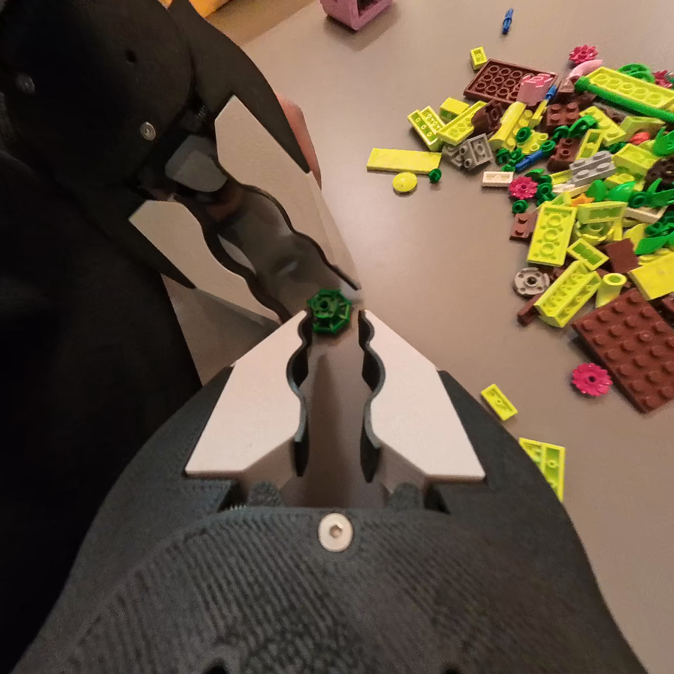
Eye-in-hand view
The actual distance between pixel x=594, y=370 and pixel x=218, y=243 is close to 7.7 in.
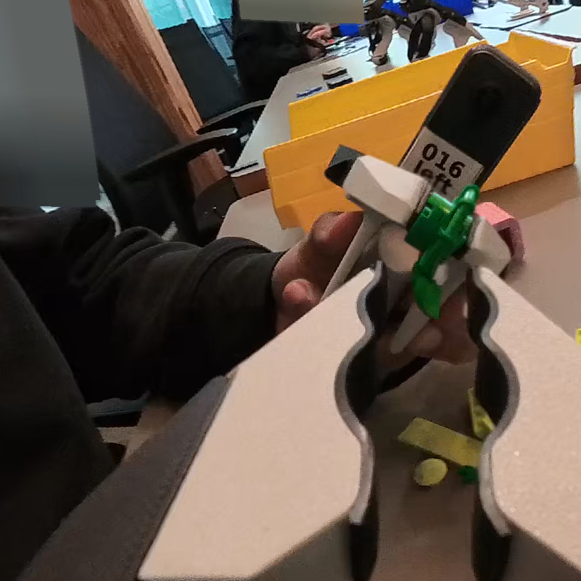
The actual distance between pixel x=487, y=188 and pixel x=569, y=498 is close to 18.7 in.
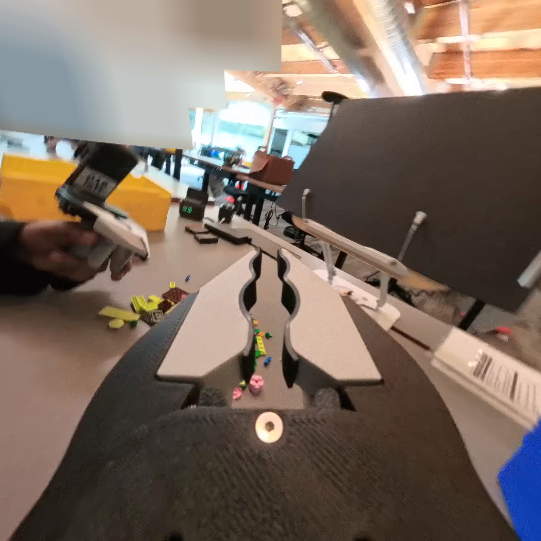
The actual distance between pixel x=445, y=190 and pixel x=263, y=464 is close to 16.8 in.
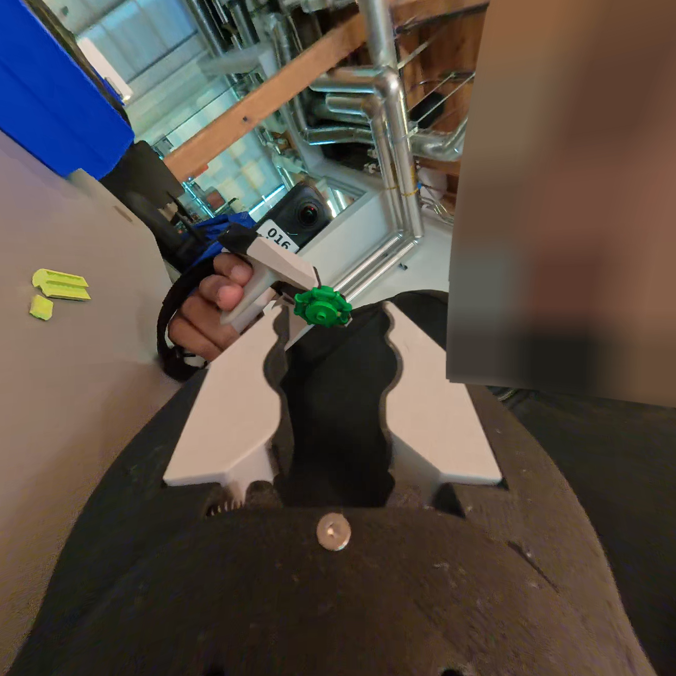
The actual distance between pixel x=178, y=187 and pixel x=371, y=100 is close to 69.5 in.
